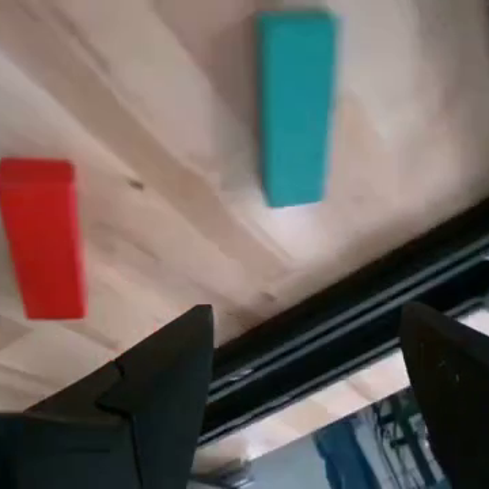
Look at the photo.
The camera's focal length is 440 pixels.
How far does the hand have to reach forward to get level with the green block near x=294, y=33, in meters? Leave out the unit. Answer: 0.052
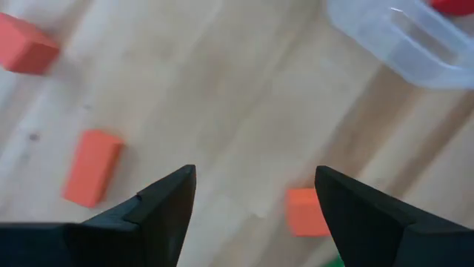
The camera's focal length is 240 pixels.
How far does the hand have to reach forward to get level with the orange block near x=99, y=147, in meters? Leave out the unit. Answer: 0.082
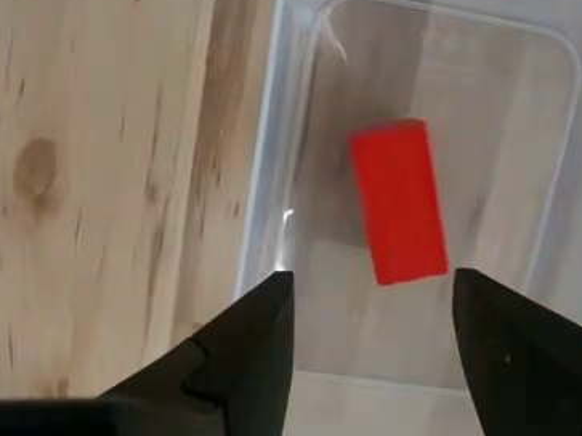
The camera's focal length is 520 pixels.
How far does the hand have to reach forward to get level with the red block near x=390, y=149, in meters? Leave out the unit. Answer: 0.091
